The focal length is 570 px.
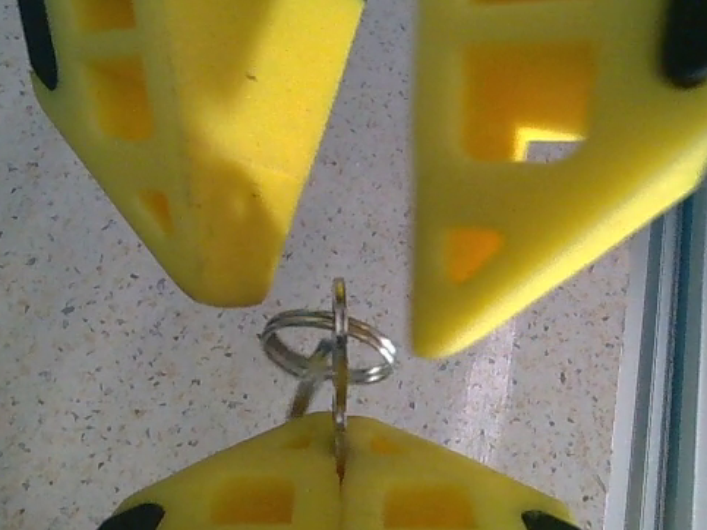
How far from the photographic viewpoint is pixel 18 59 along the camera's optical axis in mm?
257

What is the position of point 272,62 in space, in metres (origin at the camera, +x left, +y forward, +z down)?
(0.011, 0.078, -0.028)

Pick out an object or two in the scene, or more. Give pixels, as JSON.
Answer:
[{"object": "key", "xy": [340, 314]}]

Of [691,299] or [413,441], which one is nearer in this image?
[413,441]

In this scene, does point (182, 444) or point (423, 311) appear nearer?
point (423, 311)

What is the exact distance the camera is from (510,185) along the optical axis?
0.169 feet

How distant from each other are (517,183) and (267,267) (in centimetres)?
4.1

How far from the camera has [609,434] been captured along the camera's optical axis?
0.923 ft

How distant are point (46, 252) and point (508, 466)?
224 millimetres

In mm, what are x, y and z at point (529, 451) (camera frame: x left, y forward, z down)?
(-81, 268, 86)

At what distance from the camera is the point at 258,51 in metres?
0.075

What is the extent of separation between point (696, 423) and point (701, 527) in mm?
48

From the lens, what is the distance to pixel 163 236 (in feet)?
0.235

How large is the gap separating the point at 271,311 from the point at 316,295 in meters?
0.022

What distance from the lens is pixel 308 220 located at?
0.896 ft

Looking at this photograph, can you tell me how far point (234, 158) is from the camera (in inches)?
2.86

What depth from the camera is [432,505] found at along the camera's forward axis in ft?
0.236

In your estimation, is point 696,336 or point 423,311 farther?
point 696,336
